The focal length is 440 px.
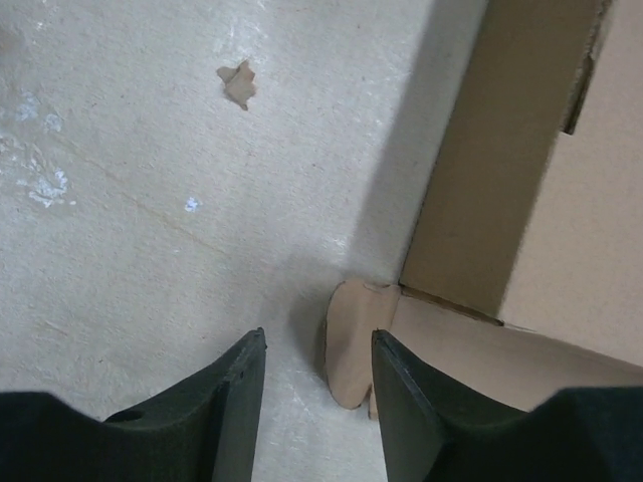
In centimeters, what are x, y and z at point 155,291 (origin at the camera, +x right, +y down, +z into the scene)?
(-6.0, 1.8, 15.8)

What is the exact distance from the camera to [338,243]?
179 mm

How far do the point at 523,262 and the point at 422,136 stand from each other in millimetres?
78

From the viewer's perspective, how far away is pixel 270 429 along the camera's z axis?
177mm

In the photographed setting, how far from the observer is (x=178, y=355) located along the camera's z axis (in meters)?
0.163

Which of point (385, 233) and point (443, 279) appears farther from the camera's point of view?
point (385, 233)

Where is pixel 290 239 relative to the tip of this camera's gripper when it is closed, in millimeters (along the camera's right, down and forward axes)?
(-11, -29, 24)

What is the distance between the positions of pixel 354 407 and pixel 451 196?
0.313 feet

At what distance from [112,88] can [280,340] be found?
0.110 metres

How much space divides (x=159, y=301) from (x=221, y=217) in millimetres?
38

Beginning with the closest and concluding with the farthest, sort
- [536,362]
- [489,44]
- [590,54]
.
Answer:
[590,54]
[489,44]
[536,362]

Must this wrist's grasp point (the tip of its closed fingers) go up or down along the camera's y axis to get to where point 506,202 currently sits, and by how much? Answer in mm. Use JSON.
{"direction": "up", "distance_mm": 41}

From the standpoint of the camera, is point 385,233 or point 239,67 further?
point 385,233

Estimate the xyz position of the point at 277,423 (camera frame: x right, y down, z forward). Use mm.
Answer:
(-18, 75, 178)

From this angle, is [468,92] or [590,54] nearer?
[590,54]

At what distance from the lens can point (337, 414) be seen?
187 mm

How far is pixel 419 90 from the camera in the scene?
18.4 centimetres

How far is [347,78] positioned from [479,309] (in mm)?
101

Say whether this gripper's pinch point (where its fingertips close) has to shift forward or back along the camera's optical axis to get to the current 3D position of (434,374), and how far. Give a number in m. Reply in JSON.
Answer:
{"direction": "back", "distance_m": 0.051}

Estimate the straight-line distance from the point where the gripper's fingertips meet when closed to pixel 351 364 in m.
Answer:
0.037

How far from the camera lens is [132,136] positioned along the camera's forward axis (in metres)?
0.150

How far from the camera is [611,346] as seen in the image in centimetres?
14.8

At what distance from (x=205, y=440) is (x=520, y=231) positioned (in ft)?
0.350

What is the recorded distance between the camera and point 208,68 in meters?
0.156

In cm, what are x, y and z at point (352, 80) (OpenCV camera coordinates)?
(1.2, -6.4, 17.4)

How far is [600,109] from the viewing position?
0.136 m

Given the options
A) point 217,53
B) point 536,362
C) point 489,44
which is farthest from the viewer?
point 536,362
